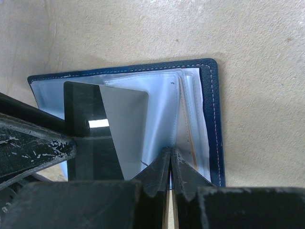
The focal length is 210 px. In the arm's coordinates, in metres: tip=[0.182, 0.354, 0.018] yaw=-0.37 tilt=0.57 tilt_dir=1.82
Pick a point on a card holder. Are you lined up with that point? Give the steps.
Card holder: pixel (212, 119)
Where the gripper would land: (175, 147)
Offset right in the picture ≈ 0.027 m
Offset up in the picture ≈ 0.029 m
Picture right, in the arm's axes = (cos(yaw), sin(yaw)) = (cos(-0.37), sin(-0.37)) = (0.932, -0.362)
Picture up, in the arm's axes = (-sin(yaw), cos(yaw)) = (0.362, 0.932)
Move = offset right * picture right + offset up * picture up = 0.027 * (0.932, -0.362) + 0.029 * (0.362, 0.932) = (0.036, 0.017) m
New position = tip + move = (0.182, 0.354) + (0.036, 0.017) = (0.218, 0.371) m
Length of the move = sqrt(0.036^2 + 0.017^2) = 0.040 m
Lined up (within 0.02 m)? 0.040 >= 0.02, so no
